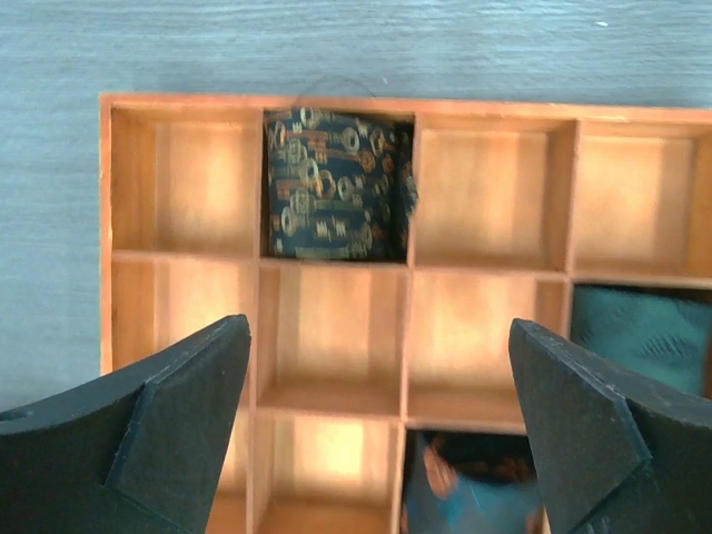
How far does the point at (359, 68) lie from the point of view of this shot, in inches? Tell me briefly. The depth of the point at (359, 68) is 11.7 inches.
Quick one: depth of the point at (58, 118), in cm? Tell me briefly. Relative to the camera, the point at (58, 118) sits at a depth of 32.4 centimeters.
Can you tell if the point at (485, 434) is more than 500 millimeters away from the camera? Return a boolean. false
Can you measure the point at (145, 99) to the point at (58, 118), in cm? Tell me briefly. Measured point to point, the point at (145, 99) and the point at (58, 118) are 10.0 centimeters apart.
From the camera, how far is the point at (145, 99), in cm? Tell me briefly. Along the camera's viewing axis, the point at (145, 99) is 26.4 centimeters out.
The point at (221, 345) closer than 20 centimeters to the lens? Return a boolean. true
